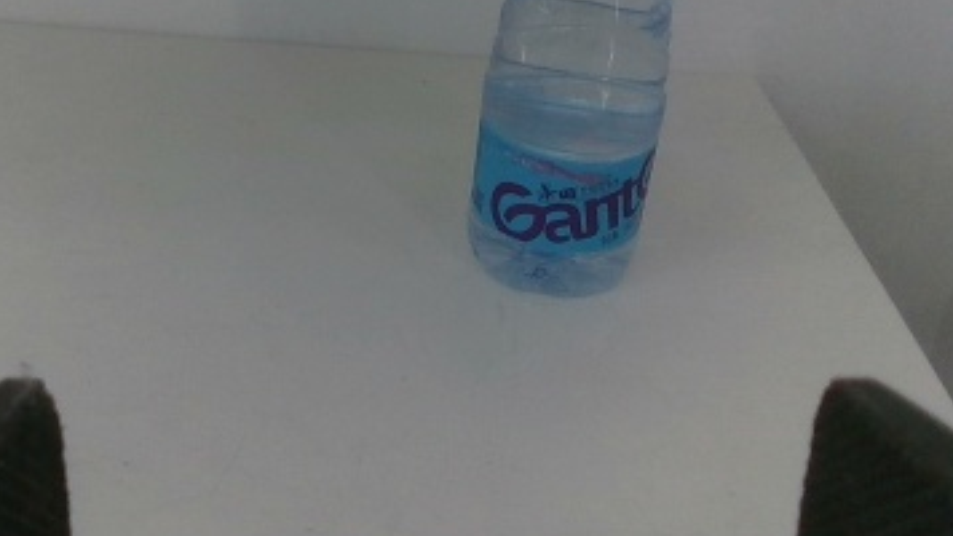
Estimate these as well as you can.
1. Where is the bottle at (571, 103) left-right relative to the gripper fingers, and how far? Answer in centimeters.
right by 6.1
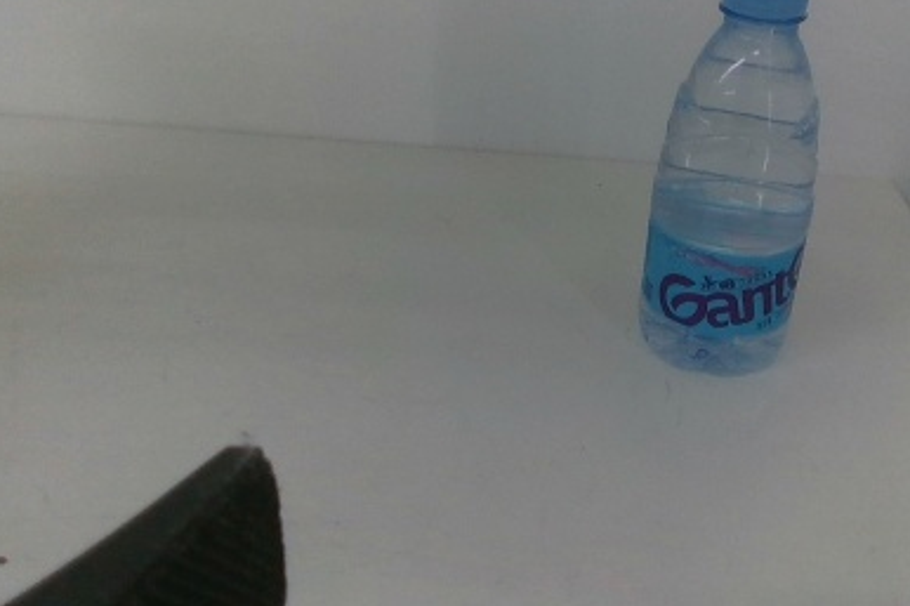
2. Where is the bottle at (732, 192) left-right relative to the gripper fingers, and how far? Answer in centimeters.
right by 6.3
